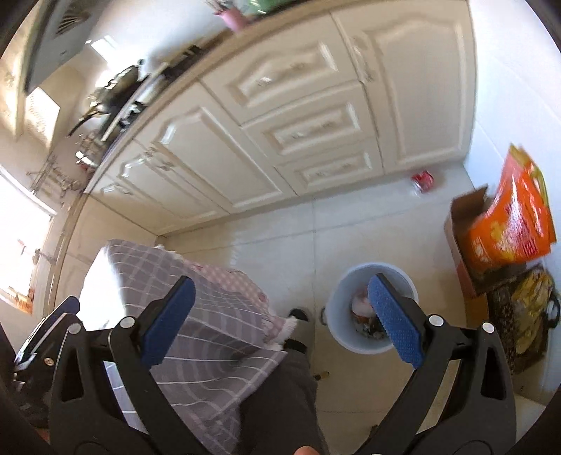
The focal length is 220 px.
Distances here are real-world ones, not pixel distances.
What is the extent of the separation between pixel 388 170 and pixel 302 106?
0.46m

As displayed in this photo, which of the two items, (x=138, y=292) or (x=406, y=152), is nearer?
(x=138, y=292)

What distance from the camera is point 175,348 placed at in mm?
231

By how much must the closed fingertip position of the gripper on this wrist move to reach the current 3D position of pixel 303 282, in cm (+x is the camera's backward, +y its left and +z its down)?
(-75.9, -9.1, 24.6)

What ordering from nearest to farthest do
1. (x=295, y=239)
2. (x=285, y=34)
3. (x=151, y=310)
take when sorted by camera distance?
(x=151, y=310) → (x=285, y=34) → (x=295, y=239)

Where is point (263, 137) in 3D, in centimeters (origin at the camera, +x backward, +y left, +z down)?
(-70.8, 6.3, -26.9)

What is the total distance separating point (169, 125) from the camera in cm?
64.5

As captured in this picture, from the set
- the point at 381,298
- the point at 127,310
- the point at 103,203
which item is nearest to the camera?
the point at 381,298

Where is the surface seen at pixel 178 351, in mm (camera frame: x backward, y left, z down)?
(-234, 144, 191)

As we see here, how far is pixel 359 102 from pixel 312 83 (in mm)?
156

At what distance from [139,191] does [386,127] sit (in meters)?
1.22

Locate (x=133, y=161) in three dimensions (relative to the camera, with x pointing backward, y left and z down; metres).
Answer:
(-0.799, 0.682, -0.252)

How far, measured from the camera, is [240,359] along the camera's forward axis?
329 mm

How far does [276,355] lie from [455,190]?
3.053ft

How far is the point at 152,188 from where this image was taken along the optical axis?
3.233 feet

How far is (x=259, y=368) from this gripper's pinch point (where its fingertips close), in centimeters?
24.5

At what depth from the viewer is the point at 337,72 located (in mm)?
477

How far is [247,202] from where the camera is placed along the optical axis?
108.0 centimetres

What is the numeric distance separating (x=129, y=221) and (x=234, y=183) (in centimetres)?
99.8

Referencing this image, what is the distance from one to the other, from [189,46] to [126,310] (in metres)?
0.93

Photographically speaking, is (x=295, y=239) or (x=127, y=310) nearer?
(x=127, y=310)

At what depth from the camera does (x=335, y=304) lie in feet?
1.86

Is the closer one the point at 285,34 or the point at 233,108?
the point at 285,34

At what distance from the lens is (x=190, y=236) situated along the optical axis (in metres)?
1.42

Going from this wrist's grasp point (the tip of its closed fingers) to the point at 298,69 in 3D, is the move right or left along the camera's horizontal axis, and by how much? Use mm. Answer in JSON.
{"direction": "right", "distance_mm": 43}

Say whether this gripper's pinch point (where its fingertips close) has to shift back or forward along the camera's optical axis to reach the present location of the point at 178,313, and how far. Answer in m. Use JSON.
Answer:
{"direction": "back", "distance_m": 0.042}

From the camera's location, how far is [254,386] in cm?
23.4
